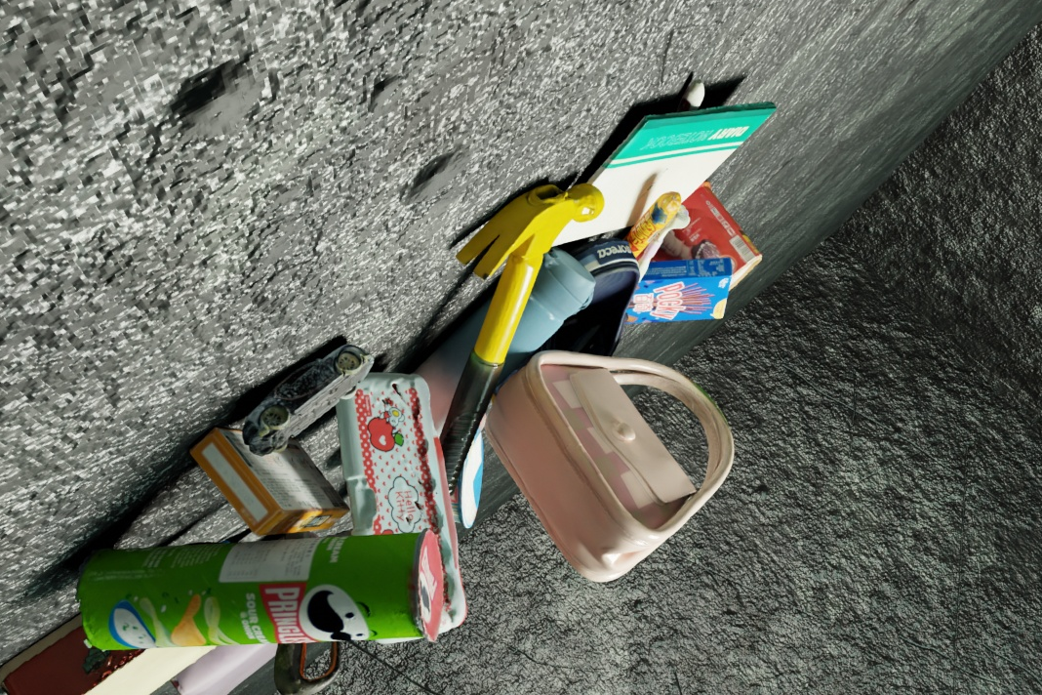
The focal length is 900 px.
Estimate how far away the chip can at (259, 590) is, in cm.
60.0
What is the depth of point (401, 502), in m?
0.64
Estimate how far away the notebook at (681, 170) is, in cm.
76.6
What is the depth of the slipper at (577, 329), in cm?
89.7
